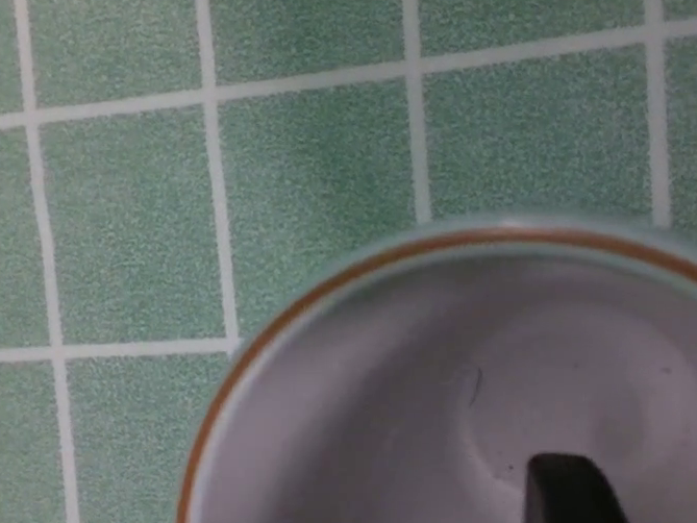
**please estimate depth for the surface at (194, 33)
(in m) Roughly is fine.**
0.18m

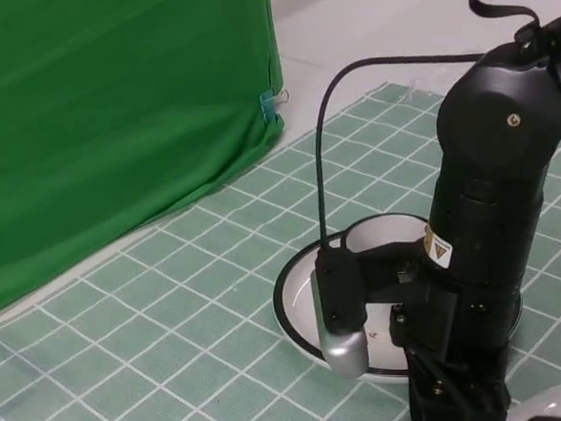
**please estimate depth for the surface at (357, 416)
(in m) Roughly is fine.**
0.57m

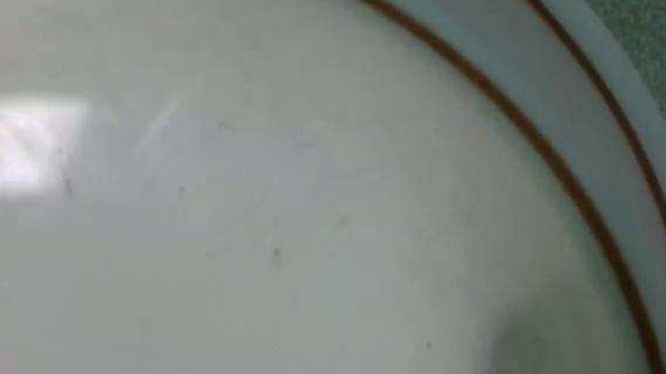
**please estimate depth for the surface at (133, 367)
(in m) Roughly is fine.**
0.13m

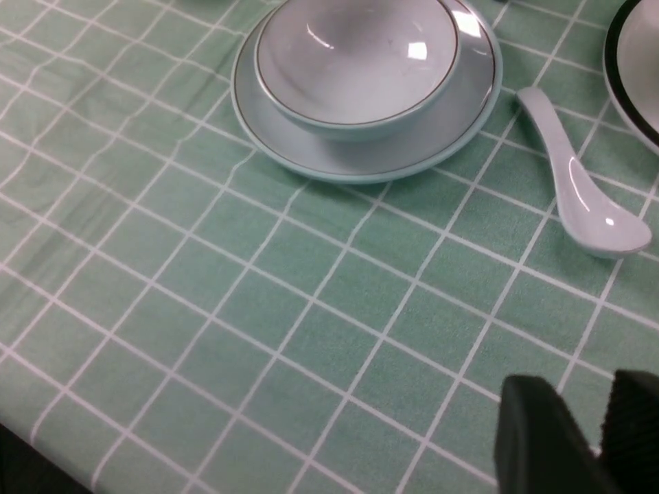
**please estimate depth for the surface at (608, 92)
(in m) Roughly is fine.**
0.39m

